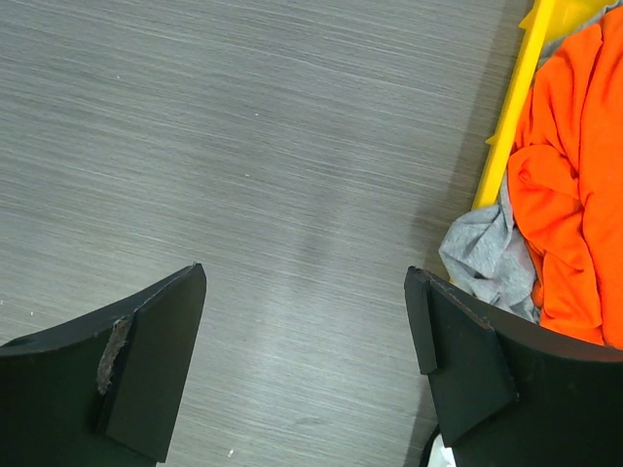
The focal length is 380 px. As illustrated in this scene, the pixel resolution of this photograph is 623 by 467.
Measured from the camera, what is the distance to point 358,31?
39.7cm

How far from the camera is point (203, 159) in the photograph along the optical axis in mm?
395

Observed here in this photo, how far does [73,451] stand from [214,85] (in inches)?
15.12

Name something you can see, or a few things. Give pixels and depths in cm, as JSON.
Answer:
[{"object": "yellow bin", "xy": [515, 108], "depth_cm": 32.4}, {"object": "grey cloth", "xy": [485, 261], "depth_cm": 30.3}]

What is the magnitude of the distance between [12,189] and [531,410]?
1.622 feet

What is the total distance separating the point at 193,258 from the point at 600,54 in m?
0.410

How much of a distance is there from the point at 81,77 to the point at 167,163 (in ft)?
0.444

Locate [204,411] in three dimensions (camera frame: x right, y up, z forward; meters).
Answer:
(-0.109, -0.180, 0.382)

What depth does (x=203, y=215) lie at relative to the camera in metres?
0.392

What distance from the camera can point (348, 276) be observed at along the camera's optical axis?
1.262 feet

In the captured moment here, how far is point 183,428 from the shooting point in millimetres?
382

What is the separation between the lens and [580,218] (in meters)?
0.321

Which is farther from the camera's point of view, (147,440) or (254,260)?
(254,260)

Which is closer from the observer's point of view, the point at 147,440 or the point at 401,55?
the point at 147,440

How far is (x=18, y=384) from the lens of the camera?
0.186 ft

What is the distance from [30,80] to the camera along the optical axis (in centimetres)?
40.5

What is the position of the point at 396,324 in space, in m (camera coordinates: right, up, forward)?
(0.084, -0.091, 0.380)

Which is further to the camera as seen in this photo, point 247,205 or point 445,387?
point 247,205
